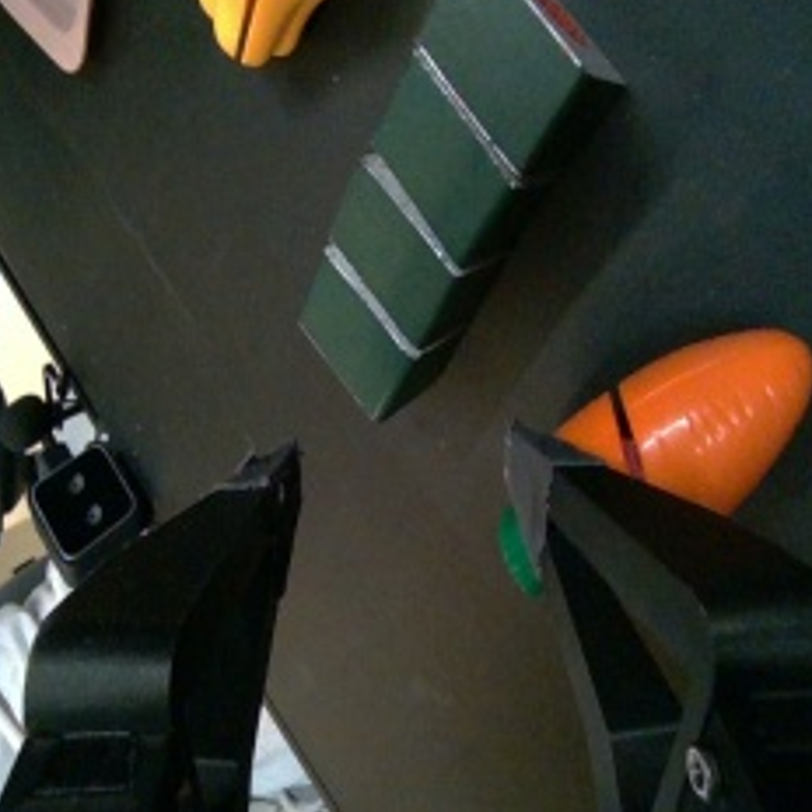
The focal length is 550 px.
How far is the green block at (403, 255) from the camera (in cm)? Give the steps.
Physical size ≈ 2.2 cm
Edge pixels: (371, 291), (430, 226)
Apparent size = sqrt((430 - 371)^2 + (291 - 226)^2) = 88 px
Distance from the camera = focal length * physical size / apparent size = 550 * 2.2 / 88 = 13.8 cm
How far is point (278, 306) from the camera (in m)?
0.23
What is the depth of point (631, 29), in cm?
13.5
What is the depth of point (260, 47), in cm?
17.8
